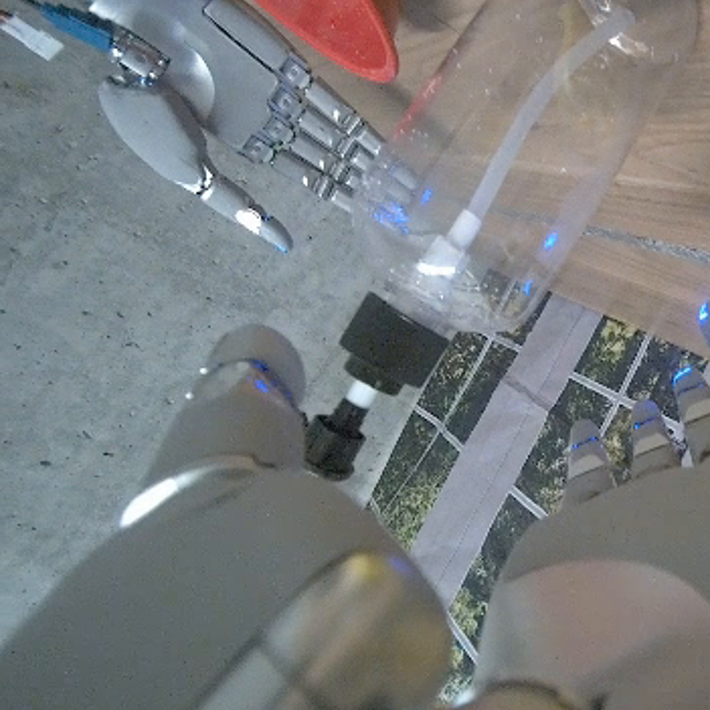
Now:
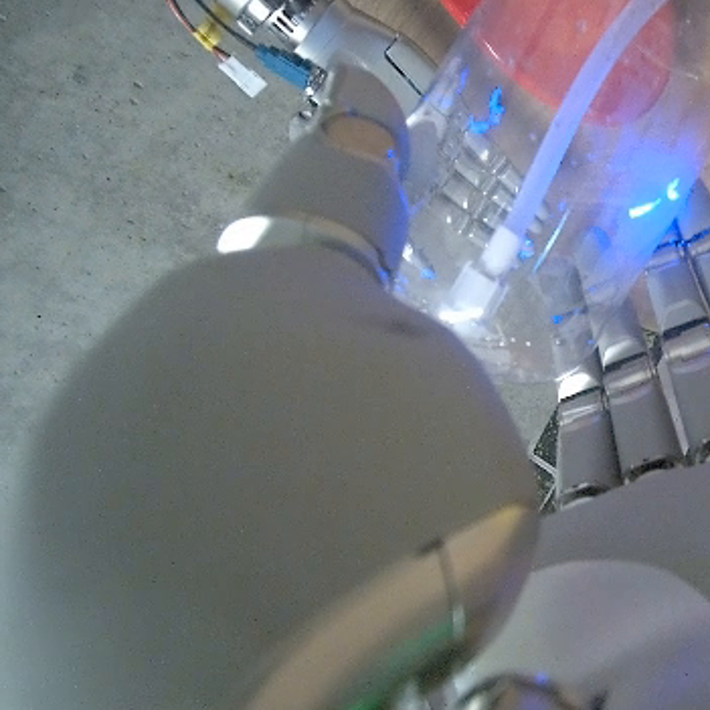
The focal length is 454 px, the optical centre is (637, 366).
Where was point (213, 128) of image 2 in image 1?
out of view
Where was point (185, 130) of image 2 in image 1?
out of view
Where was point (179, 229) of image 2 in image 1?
out of view
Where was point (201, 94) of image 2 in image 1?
out of view
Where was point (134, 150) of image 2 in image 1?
out of view
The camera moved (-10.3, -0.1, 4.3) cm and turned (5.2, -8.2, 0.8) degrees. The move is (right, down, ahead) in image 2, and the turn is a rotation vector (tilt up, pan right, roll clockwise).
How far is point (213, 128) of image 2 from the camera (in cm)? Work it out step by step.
Match in image 1: out of view, so can't triangulate
Depth by eye ≈ 58.0 cm
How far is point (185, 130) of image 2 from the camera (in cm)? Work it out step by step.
Match in image 1: out of view, so can't triangulate
Depth by eye ≈ 56.7 cm
